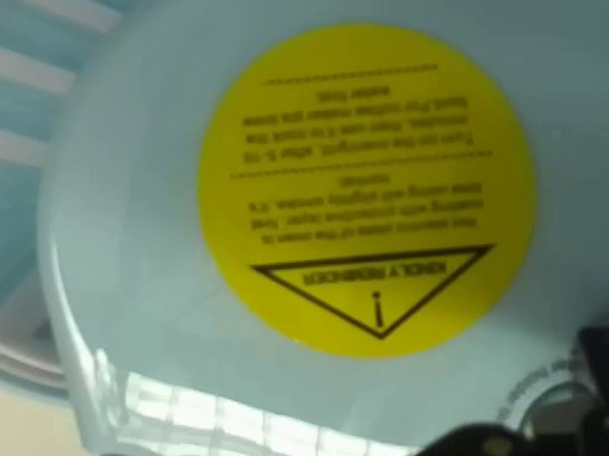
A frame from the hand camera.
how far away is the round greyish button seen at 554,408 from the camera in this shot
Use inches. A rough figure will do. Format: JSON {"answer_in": 7}
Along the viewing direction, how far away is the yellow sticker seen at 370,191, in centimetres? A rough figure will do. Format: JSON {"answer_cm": 17}
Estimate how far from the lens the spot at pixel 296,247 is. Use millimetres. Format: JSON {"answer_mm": 170}
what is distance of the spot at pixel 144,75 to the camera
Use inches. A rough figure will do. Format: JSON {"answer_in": 7}
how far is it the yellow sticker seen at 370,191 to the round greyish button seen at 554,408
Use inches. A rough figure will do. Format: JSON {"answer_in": 2}
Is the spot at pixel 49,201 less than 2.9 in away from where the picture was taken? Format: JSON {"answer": false}
